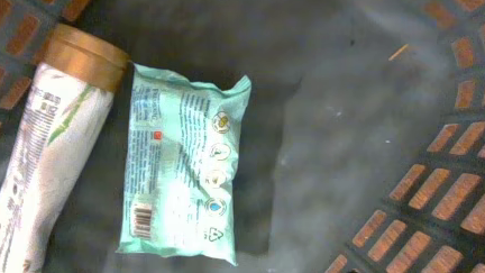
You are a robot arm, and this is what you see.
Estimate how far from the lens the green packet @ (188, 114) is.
21.3 centimeters
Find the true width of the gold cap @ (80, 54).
2.5 centimeters
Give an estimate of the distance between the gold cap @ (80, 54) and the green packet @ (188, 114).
7.1 centimeters
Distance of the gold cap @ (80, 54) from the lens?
20.9 centimeters
